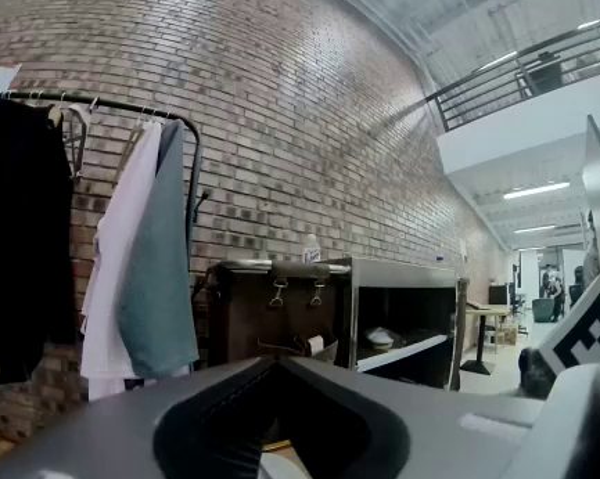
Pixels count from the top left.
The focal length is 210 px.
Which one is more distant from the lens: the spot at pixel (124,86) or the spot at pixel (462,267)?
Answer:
The spot at pixel (462,267)
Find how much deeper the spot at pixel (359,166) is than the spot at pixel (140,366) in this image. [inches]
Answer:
Around 46.9 inches
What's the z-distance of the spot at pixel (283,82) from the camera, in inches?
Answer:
Around 45.6 inches
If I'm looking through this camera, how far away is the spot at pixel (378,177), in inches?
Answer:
Around 61.1 inches
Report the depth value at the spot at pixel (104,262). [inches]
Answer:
Around 9.8 inches
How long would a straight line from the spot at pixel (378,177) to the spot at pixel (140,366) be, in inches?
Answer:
Around 67.1 inches
